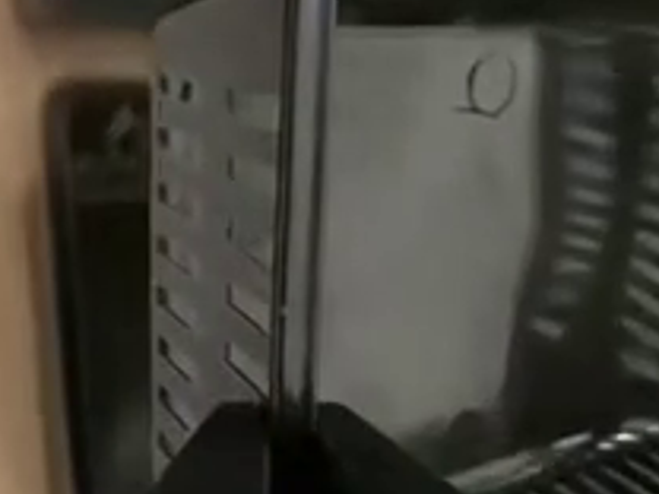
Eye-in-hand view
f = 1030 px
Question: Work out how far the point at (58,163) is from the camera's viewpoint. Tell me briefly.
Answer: The depth is 236 mm.

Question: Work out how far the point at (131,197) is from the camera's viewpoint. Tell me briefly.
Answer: The depth is 244 mm.

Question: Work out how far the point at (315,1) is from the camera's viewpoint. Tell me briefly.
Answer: The depth is 95 mm.

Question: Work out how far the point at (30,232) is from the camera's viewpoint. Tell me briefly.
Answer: The depth is 232 mm.

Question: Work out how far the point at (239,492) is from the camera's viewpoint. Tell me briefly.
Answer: The depth is 81 mm.

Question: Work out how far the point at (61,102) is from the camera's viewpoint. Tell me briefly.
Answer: The depth is 238 mm.

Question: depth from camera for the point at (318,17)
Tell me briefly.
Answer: The point at (318,17) sits about 96 mm away.

